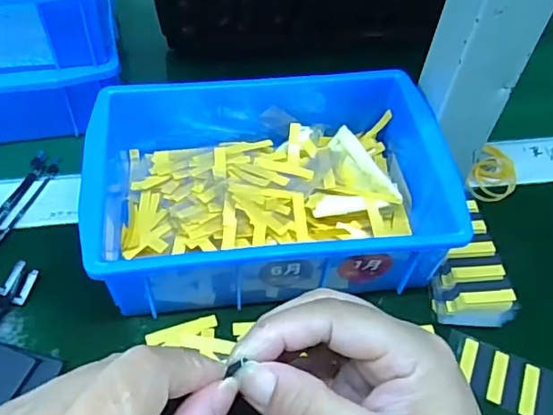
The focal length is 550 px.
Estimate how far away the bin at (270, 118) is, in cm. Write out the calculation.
Opposite edges: (77, 209), (463, 179)
Physical size ≈ 23.7 cm
Size in pixels = √((463 - 77)² + (209 - 179)²) = 387 px
Depth = focal length · physical size / size in pixels = 550 · 23.7 / 387 = 33.7 cm
